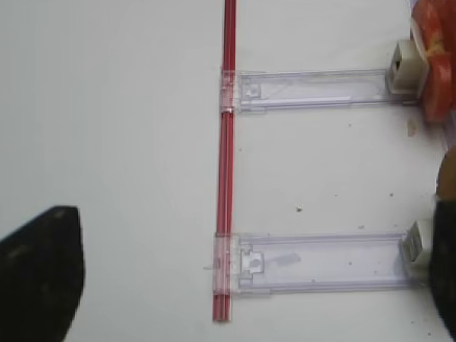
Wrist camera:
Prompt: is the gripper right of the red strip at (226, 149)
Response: yes

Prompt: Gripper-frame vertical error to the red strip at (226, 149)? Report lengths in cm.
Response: down 7.0

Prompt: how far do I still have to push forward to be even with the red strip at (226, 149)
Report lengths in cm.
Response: 20.4

